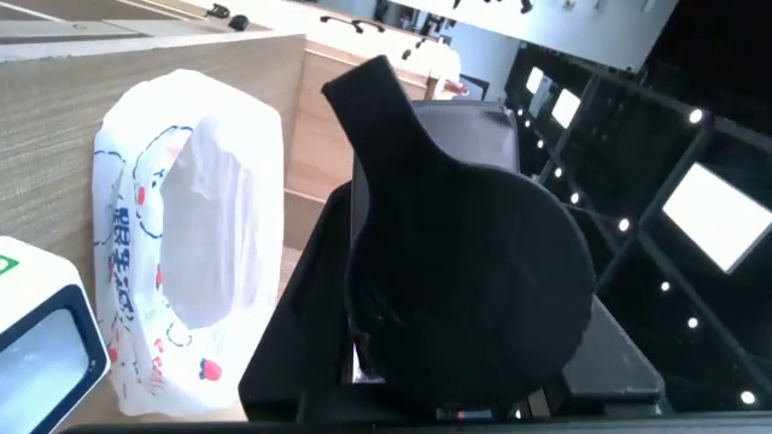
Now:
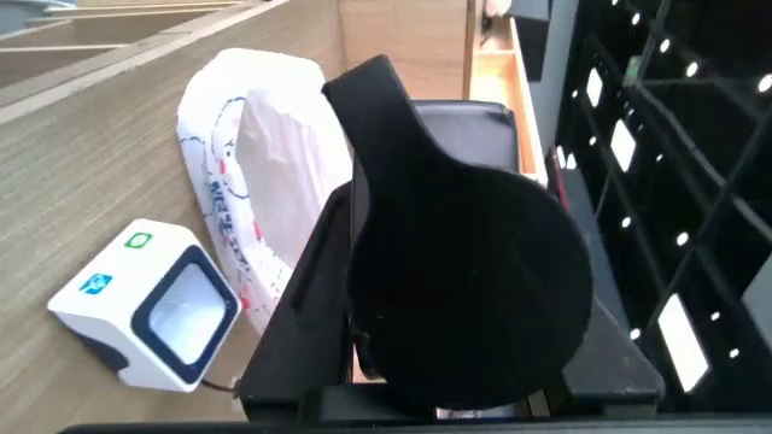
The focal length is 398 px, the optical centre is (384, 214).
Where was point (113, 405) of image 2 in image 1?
out of view
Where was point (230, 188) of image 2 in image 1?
[143, 223]
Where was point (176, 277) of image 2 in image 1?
[37, 323]
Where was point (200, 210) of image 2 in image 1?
[92, 236]
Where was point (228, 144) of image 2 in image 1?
[157, 173]
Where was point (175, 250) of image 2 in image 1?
[46, 287]
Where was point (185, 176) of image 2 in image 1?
[86, 192]
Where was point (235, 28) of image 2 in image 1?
[199, 49]
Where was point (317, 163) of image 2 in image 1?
[246, 207]
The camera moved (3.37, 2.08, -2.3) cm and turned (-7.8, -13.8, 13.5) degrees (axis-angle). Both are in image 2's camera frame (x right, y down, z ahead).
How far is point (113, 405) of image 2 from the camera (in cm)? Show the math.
Same point in image 1: out of view, so can't triangulate
Estimated depth ≈ 33.0 cm
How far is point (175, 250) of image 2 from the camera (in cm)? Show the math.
Same point in image 1: (46, 287)
Lens distortion: small
With the camera's turn undone = (46, 287) rotated by (7.8, 13.8, -13.5) degrees = (205, 280)
Parallax in x = 205 − 175 = 30 px
Pixels from centre = 205 − 384 = -179 px
Depth = (focal length × move right − pixels from centre × move ahead) ÷ parallax = (398 × 3.37 − (-179) × (-2.3)) ÷ 30 = (1341.26 − 411.7) ÷ 30 = 929.56 ÷ 30 = 31.0 cm
